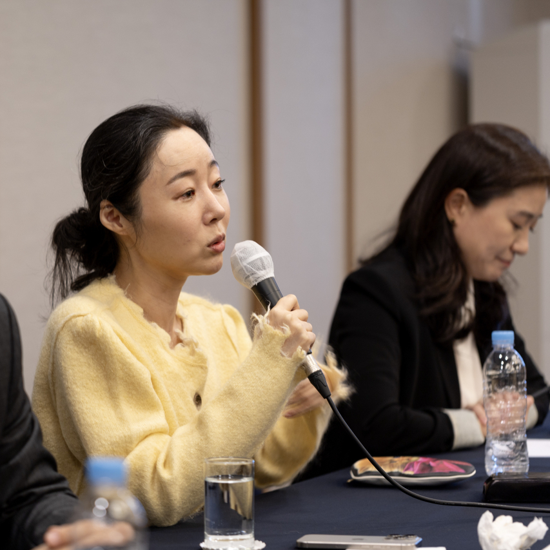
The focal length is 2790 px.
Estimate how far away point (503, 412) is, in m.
3.733
